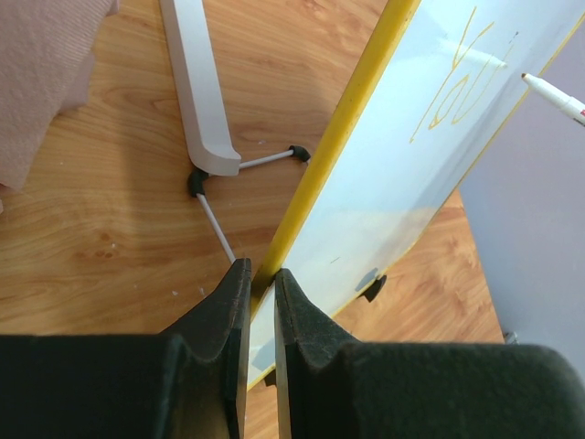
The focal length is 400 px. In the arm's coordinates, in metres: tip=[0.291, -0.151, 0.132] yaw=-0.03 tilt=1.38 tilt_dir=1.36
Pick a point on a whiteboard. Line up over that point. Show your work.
Whiteboard: pixel (450, 89)
Where the gripper would land: (121, 316)
Offset right in the image ≈ 0.041 m
Offset up in the image ≈ 0.072 m
Image right, in the arm's axes = (cos(yaw), sin(yaw)) = (cos(-0.03), sin(-0.03)) = (1.000, -0.030)
Image up, in the arm's axes = (-sin(yaw), cos(yaw)) = (0.030, 1.000)
Move = offset right × image right + offset up × image up = 0.041 × (1.000, -0.030) + 0.072 × (0.030, 1.000) = (0.043, 0.071) m
Goal = tip + move = (0.291, -0.151) + (0.043, 0.071) = (0.334, -0.080) m
Length of the move = √(0.043² + 0.071²) = 0.083 m
Lined up before moving (within 0.02 m)? 0.083 ≥ 0.02, so no
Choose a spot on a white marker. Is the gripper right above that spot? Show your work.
White marker: pixel (566, 102)
Where the gripper would land: (121, 316)
Offset right in the image ≈ 0.161 m
Offset up in the image ≈ 0.123 m
Image right, in the arm's axes = (cos(yaw), sin(yaw)) = (cos(-0.03), sin(-0.03)) = (1.000, -0.030)
Image up, in the arm's axes = (-sin(yaw), cos(yaw)) = (0.030, 1.000)
Move = offset right × image right + offset up × image up = 0.161 × (1.000, -0.030) + 0.123 × (0.030, 1.000) = (0.165, 0.118) m
Goal = tip + move = (0.291, -0.151) + (0.165, 0.118) = (0.456, -0.033) m
Length of the move = √(0.165² + 0.118²) = 0.203 m
Lined up (within 0.02 m)? 0.203 ≥ 0.02, so no
